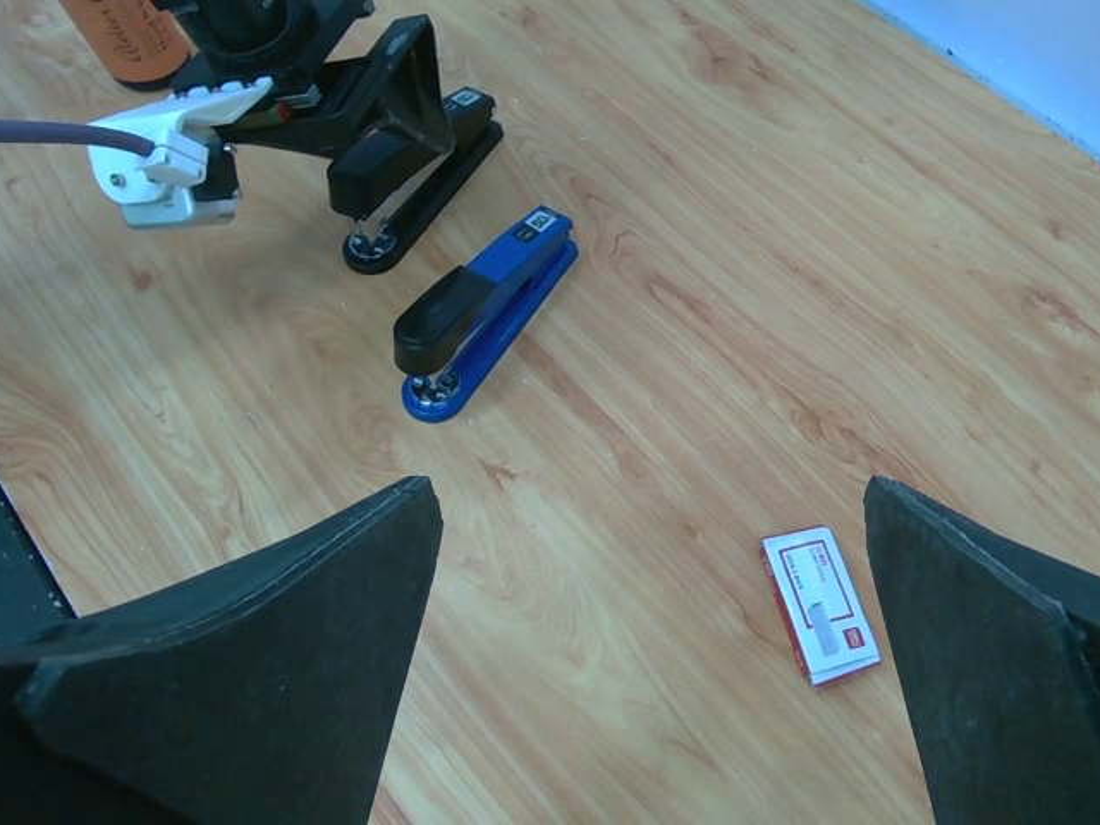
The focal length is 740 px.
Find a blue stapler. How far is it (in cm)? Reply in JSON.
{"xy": [458, 327], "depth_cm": 38.9}
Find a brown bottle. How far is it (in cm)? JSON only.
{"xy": [134, 35], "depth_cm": 49.6}
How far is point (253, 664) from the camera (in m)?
0.080
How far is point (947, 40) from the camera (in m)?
0.623
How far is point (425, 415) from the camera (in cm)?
42.1
